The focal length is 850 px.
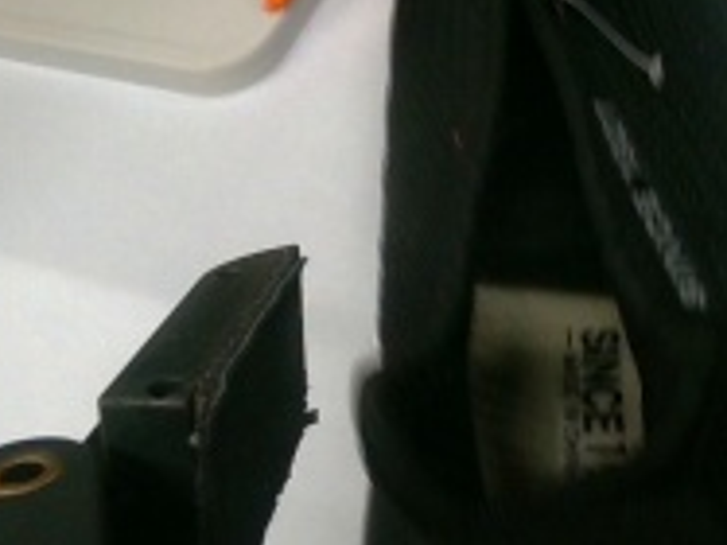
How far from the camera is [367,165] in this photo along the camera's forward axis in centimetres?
25.3

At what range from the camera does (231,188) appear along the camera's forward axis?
0.850 feet

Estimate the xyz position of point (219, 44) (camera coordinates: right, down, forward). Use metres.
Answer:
(-0.046, -0.074, 0.282)

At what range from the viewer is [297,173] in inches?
10.14

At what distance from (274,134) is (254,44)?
3.2 cm

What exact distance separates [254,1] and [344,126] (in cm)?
6.1

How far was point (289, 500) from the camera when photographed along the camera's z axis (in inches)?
7.89

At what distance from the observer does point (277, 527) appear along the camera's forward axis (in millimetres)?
198

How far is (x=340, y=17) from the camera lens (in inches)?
11.53

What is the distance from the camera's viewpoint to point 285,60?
0.29 metres

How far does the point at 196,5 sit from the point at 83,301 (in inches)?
4.44

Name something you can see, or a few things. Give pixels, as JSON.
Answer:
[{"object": "shoe", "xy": [565, 196]}]

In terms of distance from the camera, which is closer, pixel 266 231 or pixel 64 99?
pixel 266 231

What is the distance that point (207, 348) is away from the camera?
0.08 meters

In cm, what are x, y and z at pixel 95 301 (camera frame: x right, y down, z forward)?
(-7.4, 0.8, 24.6)
